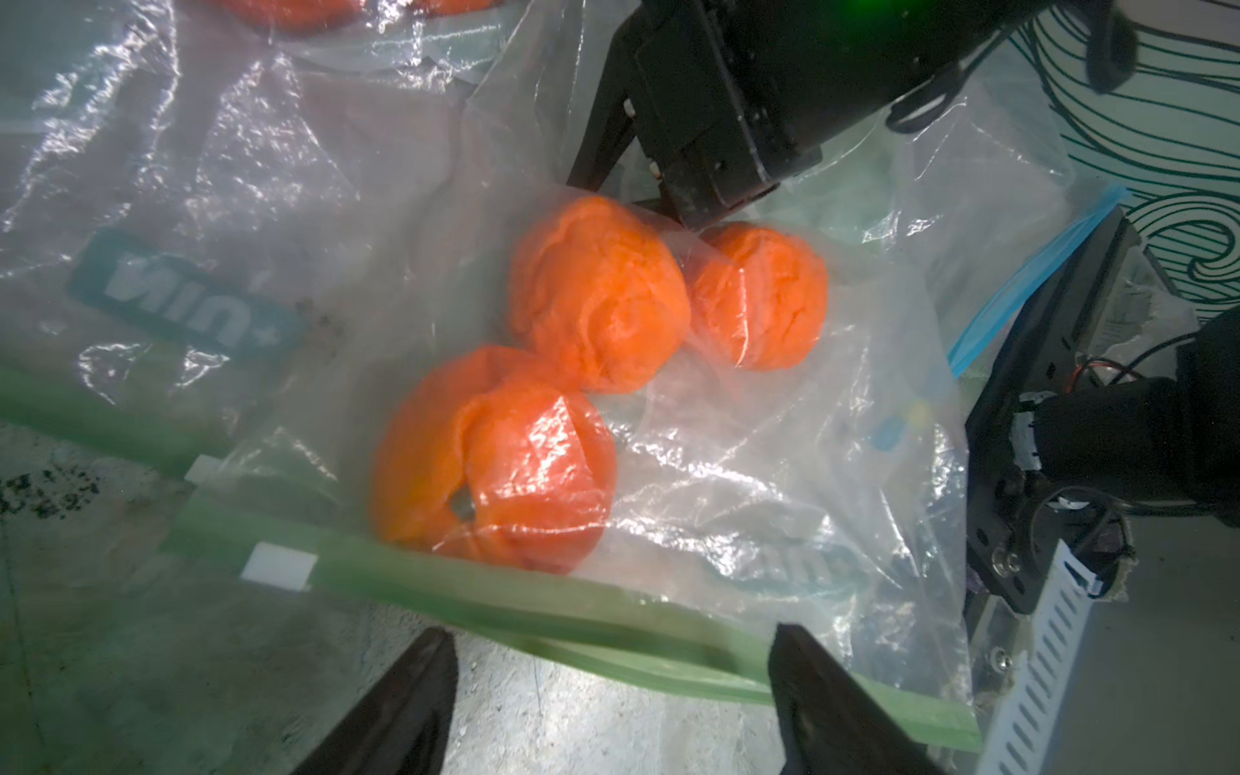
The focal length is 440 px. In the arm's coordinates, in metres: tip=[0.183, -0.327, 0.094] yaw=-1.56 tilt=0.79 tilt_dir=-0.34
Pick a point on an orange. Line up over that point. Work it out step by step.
Orange: at (596, 292)
Going straight down, the gripper lands at: (545, 584)
Offset right in the picture ≈ 0.002 m
Offset up in the picture ≈ 0.089 m
Picture right, in the arm's axes = (cos(yaw), sin(yaw)) = (cos(-1.56), sin(-1.56)) = (0.011, -1.000)
Picture up, in the arm's axes = (-sin(yaw), cos(yaw)) = (1.000, 0.011)
Move = offset right · picture right + offset up · picture up = 0.002 · (0.011, -1.000) + 0.089 · (1.000, 0.011) = (0.089, -0.001) m
Goal = tip + move = (0.183, -0.327) + (0.089, -0.001) = (0.272, -0.328) m
Distance to move = √(0.089² + (-0.001)²) = 0.089 m
Lined up before the move (within 0.02 m)? 0.089 ≥ 0.02, so no
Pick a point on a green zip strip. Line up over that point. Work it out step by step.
Green zip strip: at (139, 442)
Going straight down, the gripper lands at: (545, 584)
Offset right in the picture ≈ -0.135 m
Offset up in the picture ≈ 0.047 m
Picture right, in the arm's axes = (cos(yaw), sin(yaw)) = (cos(-1.56), sin(-1.56)) = (0.011, -1.000)
Picture up, in the arm's axes = (-sin(yaw), cos(yaw)) = (1.000, 0.011)
Move = offset right · picture right + offset up · picture up = -0.135 · (0.011, -1.000) + 0.047 · (1.000, 0.011) = (0.046, 0.136) m
Goal = tip + move = (0.183, -0.327) + (0.046, 0.136) = (0.229, -0.191) m
Distance to move = √(0.046² + 0.136²) = 0.144 m
Lined up before the move (within 0.02 m)? 0.144 ≥ 0.02, so no
